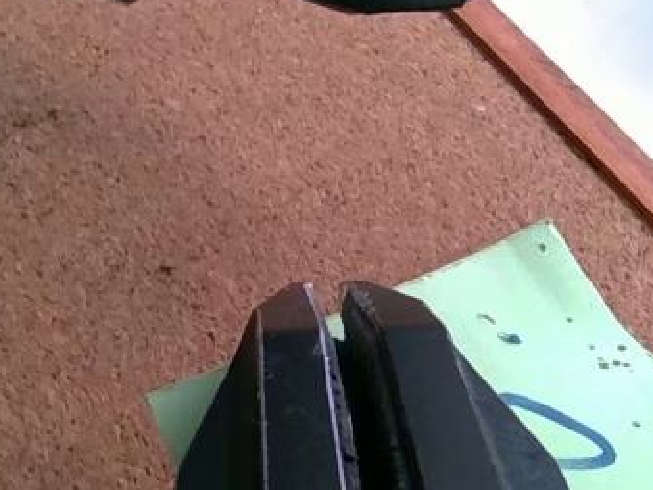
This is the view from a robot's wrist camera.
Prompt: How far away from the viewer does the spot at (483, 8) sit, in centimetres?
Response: 28.0 cm

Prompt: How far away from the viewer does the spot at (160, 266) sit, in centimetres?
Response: 18.8 cm

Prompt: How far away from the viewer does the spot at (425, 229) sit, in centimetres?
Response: 21.5 cm

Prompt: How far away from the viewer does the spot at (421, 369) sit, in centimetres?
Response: 7.4 cm

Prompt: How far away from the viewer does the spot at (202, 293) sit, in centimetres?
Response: 18.7 cm

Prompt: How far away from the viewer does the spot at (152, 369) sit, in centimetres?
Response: 17.1 cm

